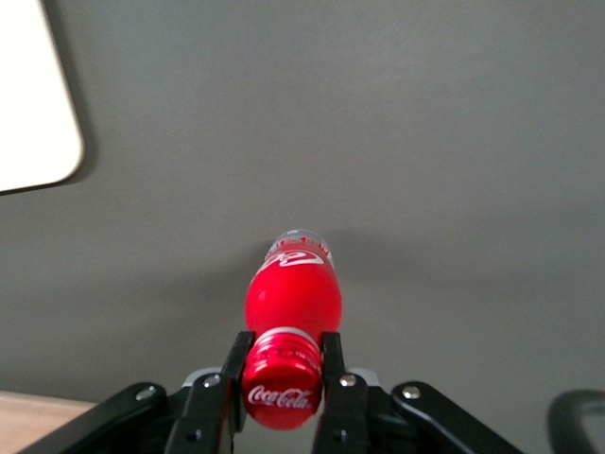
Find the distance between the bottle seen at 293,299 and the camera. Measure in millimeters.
about 159 mm

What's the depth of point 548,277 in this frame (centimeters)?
about 37.8 cm

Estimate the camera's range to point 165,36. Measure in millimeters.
about 320 mm

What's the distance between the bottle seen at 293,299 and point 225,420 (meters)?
about 0.067 m

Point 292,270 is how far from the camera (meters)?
about 0.178 m

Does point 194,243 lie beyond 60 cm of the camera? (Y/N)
N

